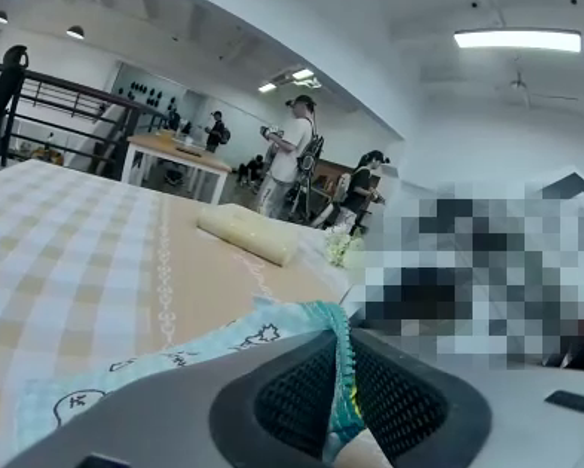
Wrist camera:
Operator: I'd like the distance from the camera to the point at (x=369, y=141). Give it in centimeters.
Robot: 408 centimeters
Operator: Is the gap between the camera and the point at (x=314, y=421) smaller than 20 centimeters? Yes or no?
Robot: yes
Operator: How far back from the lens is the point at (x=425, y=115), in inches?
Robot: 124 inches
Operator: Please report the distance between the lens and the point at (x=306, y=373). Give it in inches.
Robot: 3 inches
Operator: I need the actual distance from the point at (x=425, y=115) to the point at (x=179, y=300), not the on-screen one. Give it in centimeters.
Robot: 433 centimeters
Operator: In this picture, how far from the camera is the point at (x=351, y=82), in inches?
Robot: 100 inches
